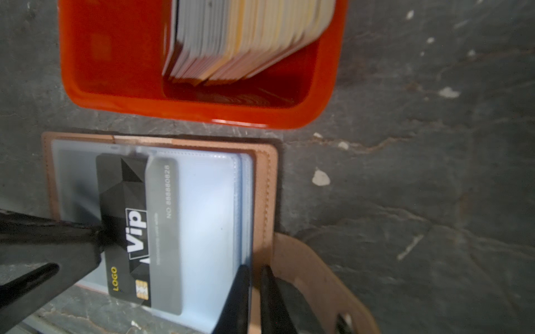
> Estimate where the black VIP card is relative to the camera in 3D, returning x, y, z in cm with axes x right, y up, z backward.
(-7.7, -0.2, -10.6)
